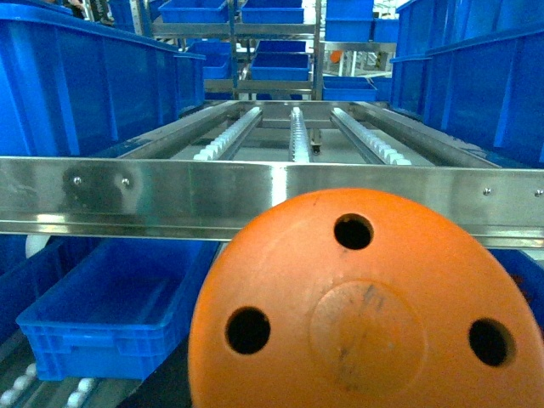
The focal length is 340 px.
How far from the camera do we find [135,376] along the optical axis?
74.4cm

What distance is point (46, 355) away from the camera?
0.726m

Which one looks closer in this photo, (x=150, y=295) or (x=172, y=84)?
(x=172, y=84)

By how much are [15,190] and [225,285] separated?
1.379ft

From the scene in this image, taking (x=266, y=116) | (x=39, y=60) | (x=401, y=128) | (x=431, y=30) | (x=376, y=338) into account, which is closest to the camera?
(x=376, y=338)

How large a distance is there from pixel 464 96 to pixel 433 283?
0.656 metres

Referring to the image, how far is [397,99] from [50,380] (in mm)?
1205

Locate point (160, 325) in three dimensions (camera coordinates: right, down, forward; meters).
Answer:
(-0.237, 0.229, 0.684)

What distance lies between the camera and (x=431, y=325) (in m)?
0.064

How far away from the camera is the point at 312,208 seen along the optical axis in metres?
0.078

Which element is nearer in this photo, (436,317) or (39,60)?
(436,317)

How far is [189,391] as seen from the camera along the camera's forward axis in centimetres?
6.9

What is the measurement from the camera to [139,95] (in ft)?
1.995

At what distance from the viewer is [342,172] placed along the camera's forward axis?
0.376m

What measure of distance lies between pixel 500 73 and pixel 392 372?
0.573 meters

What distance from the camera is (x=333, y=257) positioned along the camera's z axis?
70 mm

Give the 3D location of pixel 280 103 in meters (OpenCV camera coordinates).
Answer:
(0.006, -0.396, 1.244)

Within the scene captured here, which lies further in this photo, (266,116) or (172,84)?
(266,116)

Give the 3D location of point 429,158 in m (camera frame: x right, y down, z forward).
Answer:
(0.258, -0.091, 0.581)

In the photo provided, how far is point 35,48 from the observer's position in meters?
0.361

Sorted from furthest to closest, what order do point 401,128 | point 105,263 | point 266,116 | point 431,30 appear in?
point 266,116 > point 105,263 > point 431,30 > point 401,128

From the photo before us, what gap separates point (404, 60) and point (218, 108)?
573 millimetres
